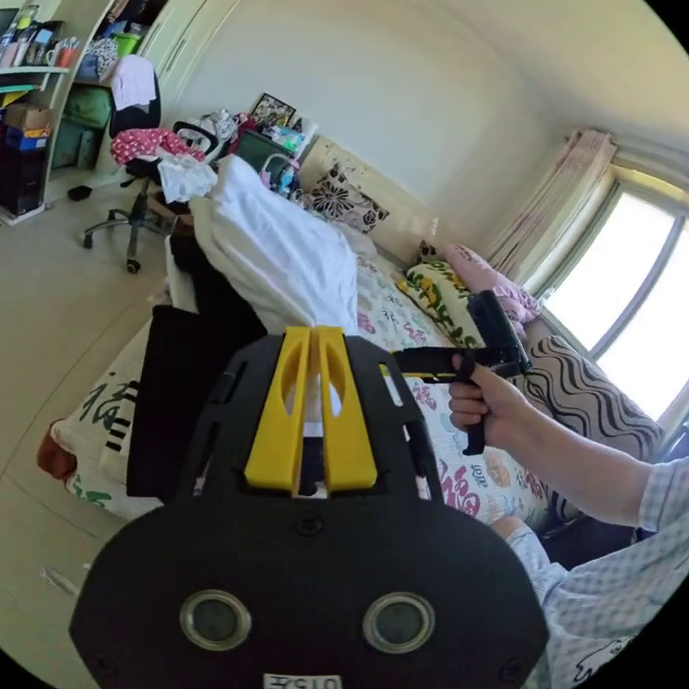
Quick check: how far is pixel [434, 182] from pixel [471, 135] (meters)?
0.627 meters
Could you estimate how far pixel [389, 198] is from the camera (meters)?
2.082 meters
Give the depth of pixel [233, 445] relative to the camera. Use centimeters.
6.8 centimeters
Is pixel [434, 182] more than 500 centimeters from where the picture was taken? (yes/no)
no
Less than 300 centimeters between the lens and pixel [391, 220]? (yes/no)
yes
